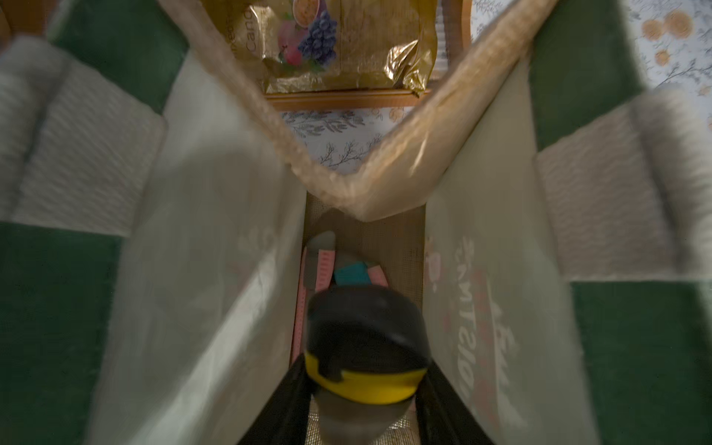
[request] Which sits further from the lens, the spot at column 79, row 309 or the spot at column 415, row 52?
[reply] the spot at column 415, row 52
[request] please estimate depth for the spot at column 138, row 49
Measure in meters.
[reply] 0.069 m
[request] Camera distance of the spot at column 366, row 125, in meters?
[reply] 0.304 m
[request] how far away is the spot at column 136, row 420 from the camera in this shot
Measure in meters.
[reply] 0.089 m
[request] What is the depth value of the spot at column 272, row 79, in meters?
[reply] 0.265 m
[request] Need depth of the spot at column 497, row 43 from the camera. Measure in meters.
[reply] 0.077 m
